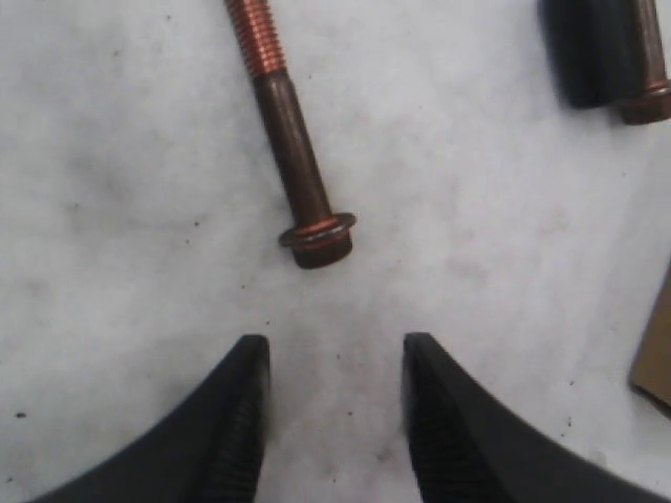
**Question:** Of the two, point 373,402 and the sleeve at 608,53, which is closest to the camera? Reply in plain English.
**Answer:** Of point 373,402 and the sleeve at 608,53, the one in front from the camera's view is the sleeve at 608,53.

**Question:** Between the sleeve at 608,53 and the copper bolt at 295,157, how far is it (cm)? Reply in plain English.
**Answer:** Taking depth into account, the copper bolt at 295,157 and the sleeve at 608,53 are 8.4 centimetres apart.

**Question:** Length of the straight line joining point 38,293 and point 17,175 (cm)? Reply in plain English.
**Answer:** The direct distance between point 38,293 and point 17,175 works out to 2.9 centimetres.

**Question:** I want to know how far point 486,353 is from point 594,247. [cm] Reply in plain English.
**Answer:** A string stretched from point 486,353 to point 594,247 would measure 4.8 centimetres.

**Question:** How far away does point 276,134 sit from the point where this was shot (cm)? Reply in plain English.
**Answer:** Judging by eye, point 276,134 is 12.2 centimetres from the camera.

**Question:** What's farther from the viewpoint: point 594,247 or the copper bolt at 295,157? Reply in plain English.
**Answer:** Between point 594,247 and the copper bolt at 295,157, the object deeper in the scene is point 594,247.

